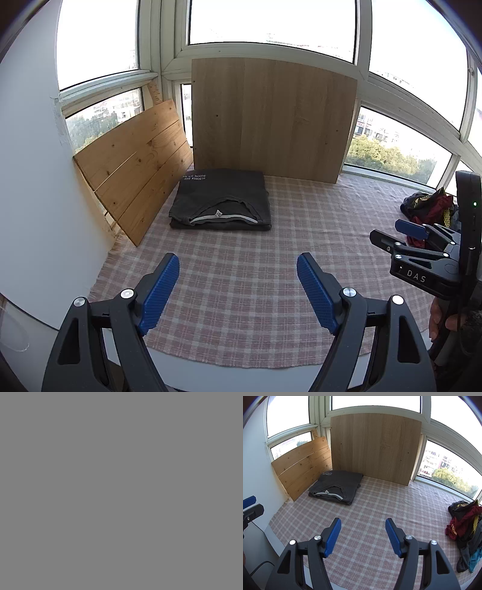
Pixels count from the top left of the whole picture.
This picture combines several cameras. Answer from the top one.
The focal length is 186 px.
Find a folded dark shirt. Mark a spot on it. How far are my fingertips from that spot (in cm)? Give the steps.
Where the fingertips would meet: at (238, 252), depth: about 13.1 cm
Folded dark shirt: at (221, 201), depth: about 56.7 cm
Forward = object depth - fingertip depth = 56.7 - 13.1 = 43.6 cm
Right of the fingertips: about -5.1 cm
Down from the fingertips: about -4.5 cm
Distance = sqrt(forward^2 + right^2 + down^2) = sqrt(43.6^2 + (-5.1)^2 + (-4.5)^2) = 44.1 cm
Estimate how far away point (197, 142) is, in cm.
68.3
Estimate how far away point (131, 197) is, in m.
0.461
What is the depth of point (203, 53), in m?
0.520
